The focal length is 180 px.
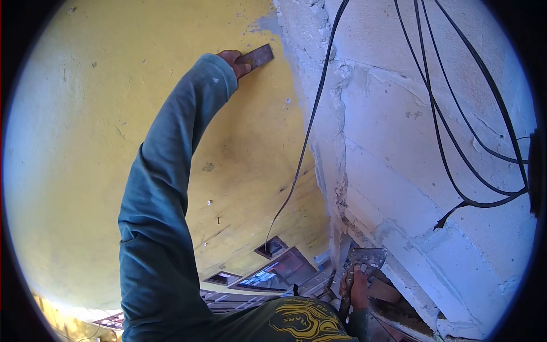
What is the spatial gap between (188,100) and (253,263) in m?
0.91

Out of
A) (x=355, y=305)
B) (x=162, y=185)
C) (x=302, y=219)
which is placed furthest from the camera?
(x=302, y=219)

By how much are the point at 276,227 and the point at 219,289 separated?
660mm

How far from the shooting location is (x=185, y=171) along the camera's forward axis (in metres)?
0.24

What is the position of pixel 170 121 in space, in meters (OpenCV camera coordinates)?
(-0.134, -0.067, 0.195)

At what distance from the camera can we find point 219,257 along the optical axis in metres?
0.67

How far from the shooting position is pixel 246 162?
46.7 centimetres

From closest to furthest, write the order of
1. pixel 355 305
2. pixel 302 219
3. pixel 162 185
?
pixel 162 185 → pixel 355 305 → pixel 302 219

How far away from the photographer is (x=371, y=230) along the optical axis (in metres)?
0.58

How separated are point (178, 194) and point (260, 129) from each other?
10.61 inches

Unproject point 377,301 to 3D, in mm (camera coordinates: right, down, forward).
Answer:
(1449, 1798, 1618)

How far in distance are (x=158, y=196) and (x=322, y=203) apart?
2.421 feet

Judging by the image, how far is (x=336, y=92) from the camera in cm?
30.2

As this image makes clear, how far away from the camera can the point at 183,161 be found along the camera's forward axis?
22.6cm

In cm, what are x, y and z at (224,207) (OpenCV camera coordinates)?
(-15.0, 10.7, 52.0)

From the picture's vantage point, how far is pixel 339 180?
563mm

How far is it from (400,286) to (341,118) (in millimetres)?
766

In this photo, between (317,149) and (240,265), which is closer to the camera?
(317,149)

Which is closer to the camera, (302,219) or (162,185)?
(162,185)

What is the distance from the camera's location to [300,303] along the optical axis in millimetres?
350

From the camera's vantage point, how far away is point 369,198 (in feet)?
1.57

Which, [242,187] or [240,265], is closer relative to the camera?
[242,187]

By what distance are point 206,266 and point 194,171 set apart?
0.50 metres
